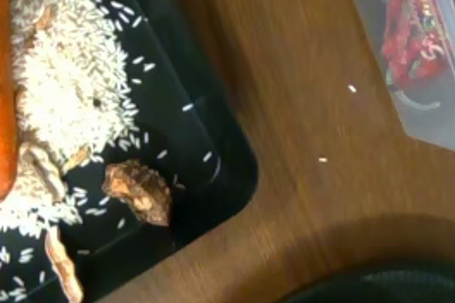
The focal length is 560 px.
**Question:** How wide is the brown chunk at <137, 186> where the fingers would close on it, in mm? Number only.
**Answer:** 25

**Question:** If you measured the brown chunk at <137, 186> with a tape, what would you get along its longest side, in mm? Number only.
**Answer:** 42

**Question:** What's the distance to the brown chunk at <137, 186> from the camera position, in mm? Number only.
**Answer:** 306

